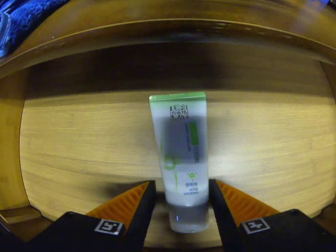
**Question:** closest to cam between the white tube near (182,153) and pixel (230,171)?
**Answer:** the white tube near (182,153)

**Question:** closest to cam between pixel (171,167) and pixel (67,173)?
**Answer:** pixel (171,167)

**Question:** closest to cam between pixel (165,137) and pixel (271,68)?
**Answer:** pixel (165,137)

